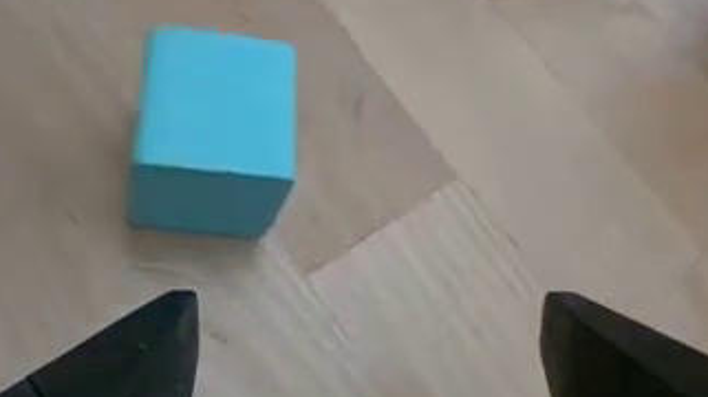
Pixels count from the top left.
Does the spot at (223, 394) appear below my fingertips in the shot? yes
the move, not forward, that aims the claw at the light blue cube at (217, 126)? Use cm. 2.6 left; 2.1 up
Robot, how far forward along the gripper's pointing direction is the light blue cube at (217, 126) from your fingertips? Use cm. 3.1
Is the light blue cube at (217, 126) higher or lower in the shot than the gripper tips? higher
